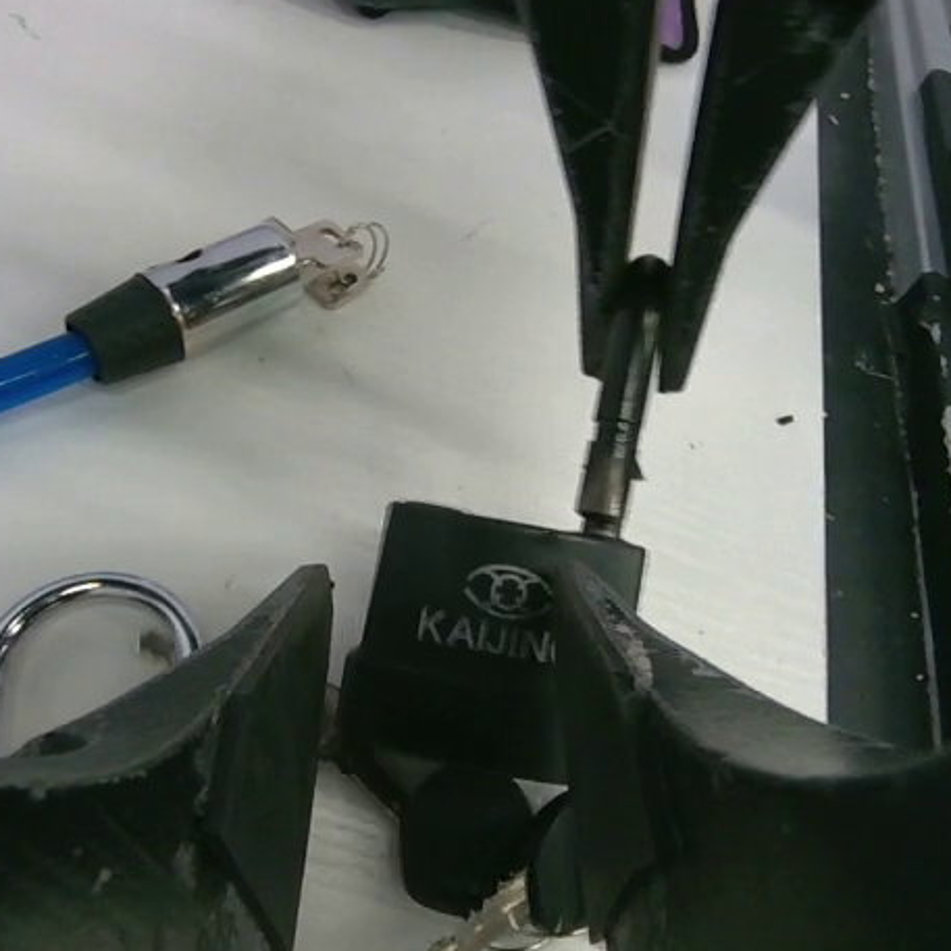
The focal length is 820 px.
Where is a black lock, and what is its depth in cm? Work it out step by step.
Location: (448, 681)
Endpoints: (467, 764), (512, 522)
Span in pixels = √((512 - 467)² + (764 - 522)²) = 246 px
Real span ≈ 4.5 cm
Depth = focal length · real span / span in pixels = 820 · 4.5 / 246 = 15.0 cm
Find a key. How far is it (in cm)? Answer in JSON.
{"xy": [504, 916], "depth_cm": 14.6}
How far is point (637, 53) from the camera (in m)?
0.106
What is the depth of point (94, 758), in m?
0.067
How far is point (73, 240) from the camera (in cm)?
23.7
